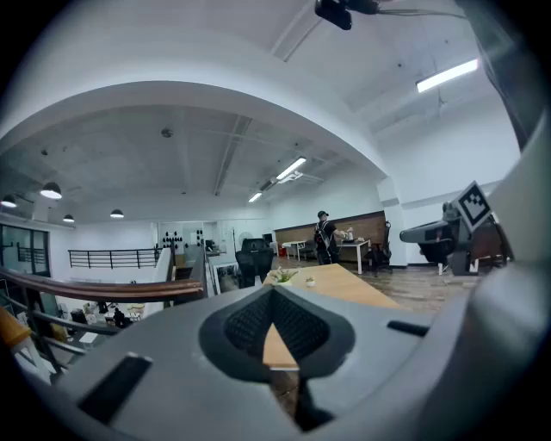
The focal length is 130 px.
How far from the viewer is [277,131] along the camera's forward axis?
105.06 inches

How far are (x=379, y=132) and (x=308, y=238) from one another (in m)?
4.260

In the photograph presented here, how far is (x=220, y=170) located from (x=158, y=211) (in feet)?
11.010

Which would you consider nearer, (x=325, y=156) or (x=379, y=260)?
(x=379, y=260)

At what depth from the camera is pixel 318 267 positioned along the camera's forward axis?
141.1 cm

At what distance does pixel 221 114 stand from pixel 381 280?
4.578 metres

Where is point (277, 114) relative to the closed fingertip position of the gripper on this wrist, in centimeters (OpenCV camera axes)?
(1.3, -95.6, 81.5)

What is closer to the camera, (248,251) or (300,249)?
(248,251)

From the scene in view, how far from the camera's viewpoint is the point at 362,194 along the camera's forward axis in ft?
10.577

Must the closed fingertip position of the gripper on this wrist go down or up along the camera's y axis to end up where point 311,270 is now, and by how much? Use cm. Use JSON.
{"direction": "down", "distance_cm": 49.1}

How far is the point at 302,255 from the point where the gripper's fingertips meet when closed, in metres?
5.638

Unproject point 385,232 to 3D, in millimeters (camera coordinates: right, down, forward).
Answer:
(2525, 268, 2466)

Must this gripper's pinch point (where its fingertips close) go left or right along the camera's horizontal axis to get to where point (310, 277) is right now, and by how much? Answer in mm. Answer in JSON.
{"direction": "right", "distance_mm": 260}

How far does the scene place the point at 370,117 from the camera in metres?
2.045

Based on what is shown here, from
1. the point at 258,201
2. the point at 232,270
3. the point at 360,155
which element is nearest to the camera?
the point at 360,155

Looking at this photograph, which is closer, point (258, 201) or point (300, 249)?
point (300, 249)

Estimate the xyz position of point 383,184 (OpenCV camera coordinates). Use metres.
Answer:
(2.619, -0.865, 2.562)

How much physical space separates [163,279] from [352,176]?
22.027 ft

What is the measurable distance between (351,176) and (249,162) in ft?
10.320

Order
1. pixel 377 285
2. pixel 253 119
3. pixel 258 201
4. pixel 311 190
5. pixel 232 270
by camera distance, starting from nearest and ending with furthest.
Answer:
pixel 377 285 → pixel 253 119 → pixel 232 270 → pixel 311 190 → pixel 258 201

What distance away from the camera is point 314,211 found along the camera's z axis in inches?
188.07

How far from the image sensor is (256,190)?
5.237m

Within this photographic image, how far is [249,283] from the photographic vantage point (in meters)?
1.744

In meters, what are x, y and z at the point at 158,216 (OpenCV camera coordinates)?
(-4.806, -0.159, 4.341)

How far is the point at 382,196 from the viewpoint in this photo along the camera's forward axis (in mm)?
2619

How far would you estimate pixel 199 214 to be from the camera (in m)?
5.086

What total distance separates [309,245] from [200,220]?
15.327ft
